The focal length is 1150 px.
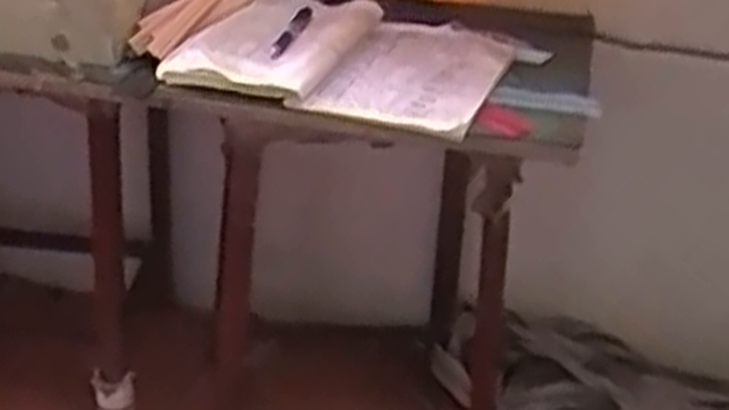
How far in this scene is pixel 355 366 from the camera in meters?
1.491

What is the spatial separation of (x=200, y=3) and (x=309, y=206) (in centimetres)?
42.4

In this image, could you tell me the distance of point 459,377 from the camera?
4.692ft

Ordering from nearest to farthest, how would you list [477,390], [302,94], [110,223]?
1. [302,94]
2. [110,223]
3. [477,390]

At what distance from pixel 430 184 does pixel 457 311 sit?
0.573 ft

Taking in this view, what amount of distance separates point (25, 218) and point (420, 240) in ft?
1.717

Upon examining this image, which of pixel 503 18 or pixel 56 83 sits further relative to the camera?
pixel 503 18

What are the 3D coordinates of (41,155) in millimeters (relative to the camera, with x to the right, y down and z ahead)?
(-422, -65, 1478)

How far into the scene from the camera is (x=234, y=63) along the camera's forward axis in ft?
3.546

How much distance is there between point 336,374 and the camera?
1.479 metres

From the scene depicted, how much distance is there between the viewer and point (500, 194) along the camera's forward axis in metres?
1.200

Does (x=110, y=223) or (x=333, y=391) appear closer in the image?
(x=110, y=223)

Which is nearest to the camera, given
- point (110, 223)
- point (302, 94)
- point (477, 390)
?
point (302, 94)

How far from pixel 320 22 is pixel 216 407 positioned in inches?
22.17

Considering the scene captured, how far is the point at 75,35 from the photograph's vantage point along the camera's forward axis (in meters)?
1.084

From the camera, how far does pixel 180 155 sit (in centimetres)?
144.6

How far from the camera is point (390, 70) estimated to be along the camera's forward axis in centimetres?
110.9

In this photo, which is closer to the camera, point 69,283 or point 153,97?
point 153,97

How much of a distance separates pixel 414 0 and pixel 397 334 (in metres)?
0.493

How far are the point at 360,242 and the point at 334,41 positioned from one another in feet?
1.402

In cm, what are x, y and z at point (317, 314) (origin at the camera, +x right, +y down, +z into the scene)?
(-6.6, 15.3, 160.4)

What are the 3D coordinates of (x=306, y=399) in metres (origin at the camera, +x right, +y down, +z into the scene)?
(-0.073, 0.245, 1.447)

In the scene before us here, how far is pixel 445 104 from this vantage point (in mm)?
1059
